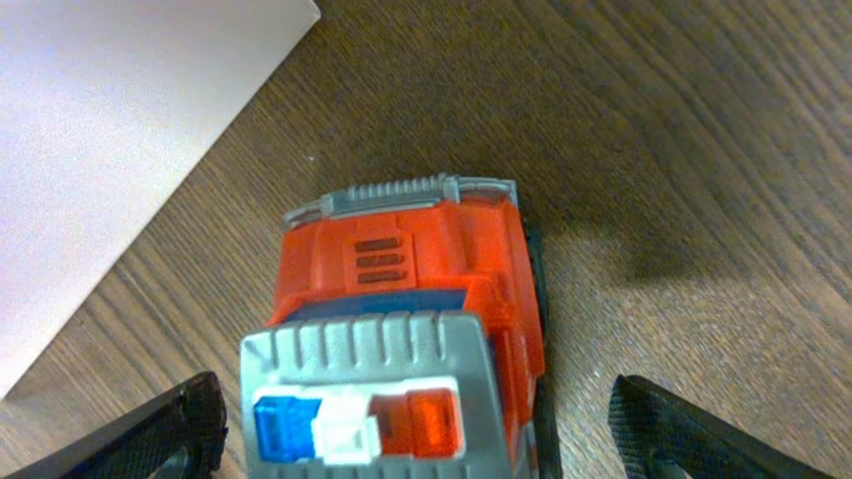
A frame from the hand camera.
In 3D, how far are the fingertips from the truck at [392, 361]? around 1.5 in
